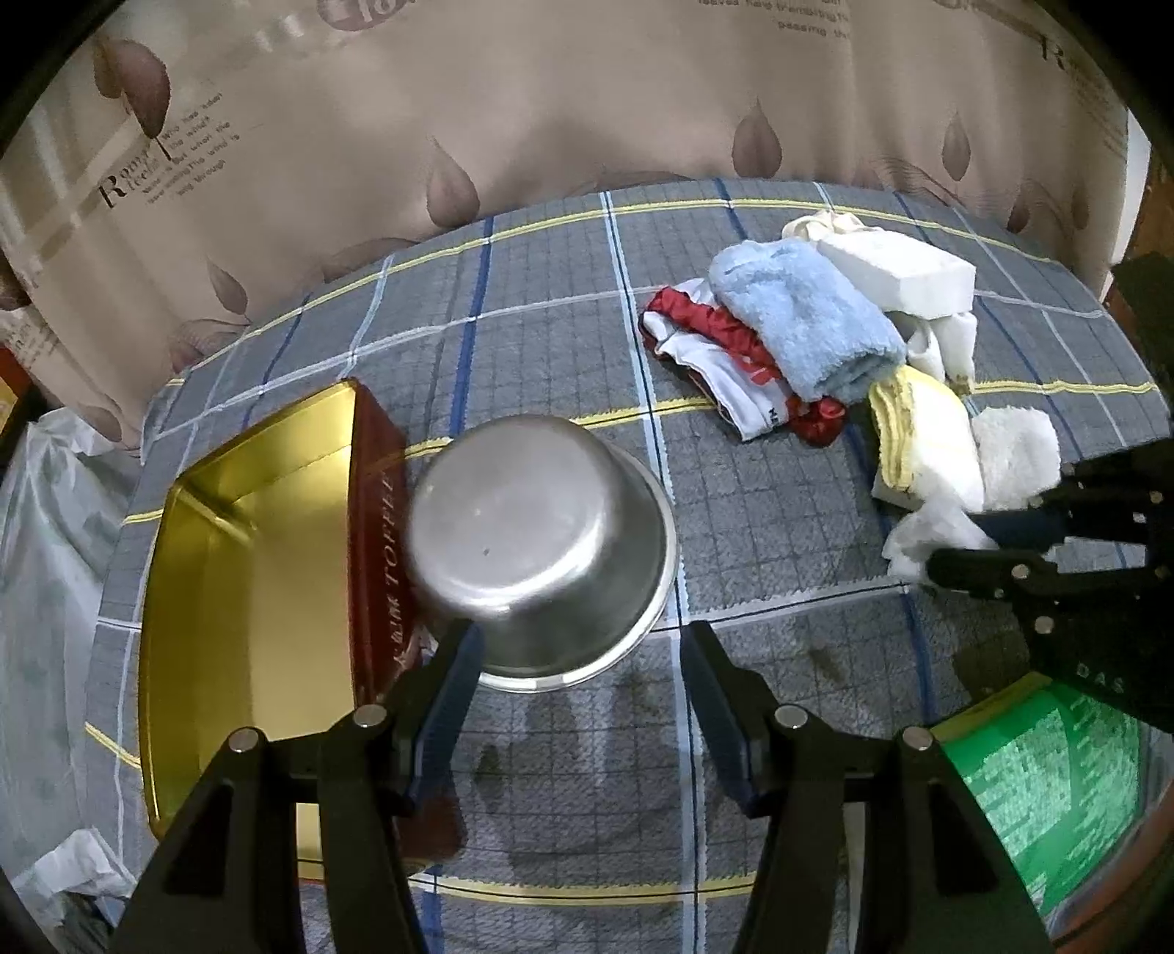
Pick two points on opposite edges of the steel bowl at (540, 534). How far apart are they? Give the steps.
Actual size ~ 11.1 cm
Opposite edges: (459, 437), (625, 654)
Size in the image = sqrt((625 - 459)**2 + (654 - 437)**2) = 273 px
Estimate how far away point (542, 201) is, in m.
0.338
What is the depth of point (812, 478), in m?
0.190
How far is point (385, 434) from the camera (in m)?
0.222
